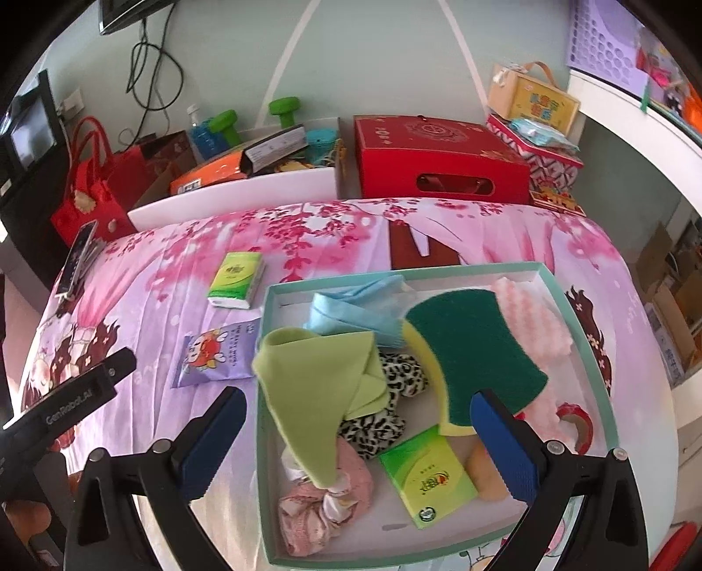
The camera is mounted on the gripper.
<question>what's the real distance the point at column 259, row 441 to the point at column 281, row 418</question>
<answer>The distance of the point at column 259, row 441 from the point at column 281, row 418 is about 54 mm.</answer>
<question>Looking at this photo, what's the depth of the point at column 358, row 434?</question>
<answer>From the viewpoint of this photo, the point at column 358, row 434 is 165 mm away.</answer>
<question>Guess how far the point at column 464, row 403 is from the lens.</question>
<answer>The camera's distance to the point at column 464, row 403 comes out to 137 mm.</answer>
<question>please estimate depth for the point at column 198, row 276</question>
<answer>The point at column 198, row 276 sits 285 mm from the camera.</answer>
<question>So how far away from us is the point at column 184, row 161 in this picture?</question>
<answer>The range from the camera to the point at column 184, row 161 is 507 mm.</answer>
<question>Between the point at column 464, row 403 and the point at column 198, row 276, how far is it?</question>
<answer>The direct distance between the point at column 198, row 276 and the point at column 464, row 403 works out to 306 mm.</answer>
<question>Which one is farther, camera-wise: the point at column 281, row 418 or the point at column 259, row 441?</question>
<answer>Out of the point at column 281, row 418 and the point at column 259, row 441, the one further from the camera is the point at column 259, row 441.</answer>
